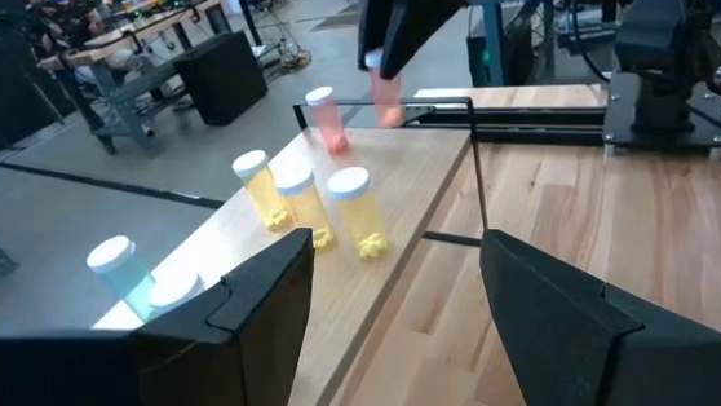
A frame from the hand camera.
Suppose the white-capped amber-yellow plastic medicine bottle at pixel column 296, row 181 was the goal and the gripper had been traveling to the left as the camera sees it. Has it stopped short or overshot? stopped short
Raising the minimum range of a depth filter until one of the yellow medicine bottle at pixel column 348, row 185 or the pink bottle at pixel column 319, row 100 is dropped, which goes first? the yellow medicine bottle
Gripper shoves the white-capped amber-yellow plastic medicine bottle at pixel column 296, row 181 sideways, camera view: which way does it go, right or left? left
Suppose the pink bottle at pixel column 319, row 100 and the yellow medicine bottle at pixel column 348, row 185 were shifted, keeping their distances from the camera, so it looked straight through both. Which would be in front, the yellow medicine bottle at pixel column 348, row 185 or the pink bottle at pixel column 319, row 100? the yellow medicine bottle
